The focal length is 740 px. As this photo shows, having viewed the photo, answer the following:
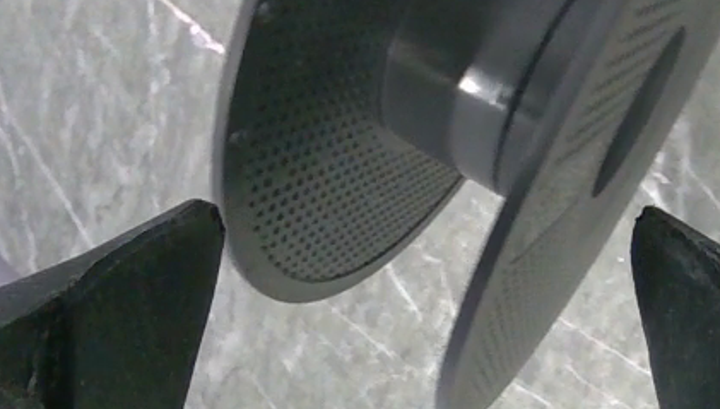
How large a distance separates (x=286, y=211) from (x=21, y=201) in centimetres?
44.8

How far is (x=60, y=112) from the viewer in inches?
20.62

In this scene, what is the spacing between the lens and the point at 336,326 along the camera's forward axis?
437 millimetres

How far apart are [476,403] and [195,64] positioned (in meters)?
0.32

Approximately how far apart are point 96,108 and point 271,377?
20.6 cm

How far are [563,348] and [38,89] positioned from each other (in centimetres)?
39.2

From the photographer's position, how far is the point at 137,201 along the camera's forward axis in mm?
505

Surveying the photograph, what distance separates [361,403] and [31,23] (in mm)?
331

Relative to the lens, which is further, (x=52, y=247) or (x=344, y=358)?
(x=52, y=247)

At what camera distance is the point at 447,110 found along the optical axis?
19.4 centimetres

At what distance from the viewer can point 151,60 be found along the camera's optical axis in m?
0.46

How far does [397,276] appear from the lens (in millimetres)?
400

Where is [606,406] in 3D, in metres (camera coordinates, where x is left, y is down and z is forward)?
(-0.118, 0.097, 0.352)

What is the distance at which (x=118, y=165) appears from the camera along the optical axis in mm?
504

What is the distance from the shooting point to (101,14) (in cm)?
47.1

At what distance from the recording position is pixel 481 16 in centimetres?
18.1

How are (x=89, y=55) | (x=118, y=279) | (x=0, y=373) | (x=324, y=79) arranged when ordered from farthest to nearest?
(x=89, y=55), (x=324, y=79), (x=118, y=279), (x=0, y=373)

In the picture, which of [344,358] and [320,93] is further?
[344,358]

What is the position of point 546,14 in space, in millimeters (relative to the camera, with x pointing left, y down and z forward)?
(-46, -47, 176)

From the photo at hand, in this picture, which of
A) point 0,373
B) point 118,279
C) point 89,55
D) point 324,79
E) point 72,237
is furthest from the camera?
point 72,237

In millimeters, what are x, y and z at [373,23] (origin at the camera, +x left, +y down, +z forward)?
(-4, -45, 182)

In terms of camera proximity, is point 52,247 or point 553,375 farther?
point 52,247

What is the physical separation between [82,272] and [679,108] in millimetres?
242
